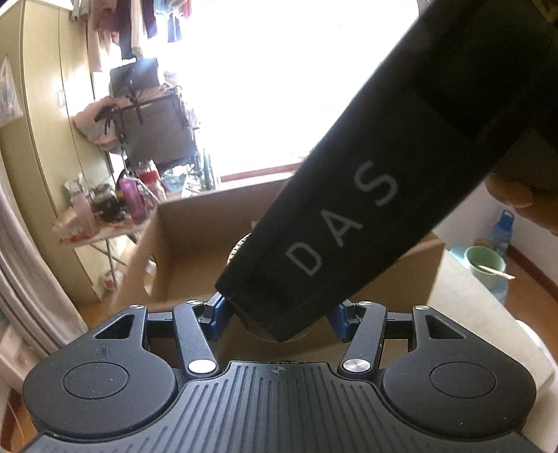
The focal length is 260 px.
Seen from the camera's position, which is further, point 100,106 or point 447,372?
point 100,106

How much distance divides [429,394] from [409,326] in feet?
0.140

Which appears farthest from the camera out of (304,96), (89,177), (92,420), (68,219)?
(304,96)

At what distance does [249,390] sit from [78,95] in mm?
1484

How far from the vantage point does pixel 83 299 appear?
3.386 ft

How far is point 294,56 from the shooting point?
1.621 metres

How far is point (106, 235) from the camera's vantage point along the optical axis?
75.2 centimetres

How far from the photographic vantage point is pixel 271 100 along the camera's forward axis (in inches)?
70.61

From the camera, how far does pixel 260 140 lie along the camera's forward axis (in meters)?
1.943

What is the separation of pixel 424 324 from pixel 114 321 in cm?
11.3

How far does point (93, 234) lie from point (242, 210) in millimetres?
679

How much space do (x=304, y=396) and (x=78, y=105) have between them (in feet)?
4.832

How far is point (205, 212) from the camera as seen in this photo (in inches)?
16.17

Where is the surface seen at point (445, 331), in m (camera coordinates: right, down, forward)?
(0.060, 0.032, 0.079)

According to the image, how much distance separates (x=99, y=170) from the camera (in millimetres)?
1123

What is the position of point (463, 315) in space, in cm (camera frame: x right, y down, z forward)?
(20.9, 8.3, 24.2)

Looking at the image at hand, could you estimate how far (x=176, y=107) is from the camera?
102.1 cm

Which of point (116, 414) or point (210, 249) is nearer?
point (116, 414)

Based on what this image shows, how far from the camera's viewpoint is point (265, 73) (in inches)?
65.43

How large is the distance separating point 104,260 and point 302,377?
1403mm

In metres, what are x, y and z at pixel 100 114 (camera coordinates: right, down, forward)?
(-0.793, -0.568, 0.872)

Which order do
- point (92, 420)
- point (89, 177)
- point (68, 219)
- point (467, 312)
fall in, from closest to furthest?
point (92, 420) < point (467, 312) < point (68, 219) < point (89, 177)
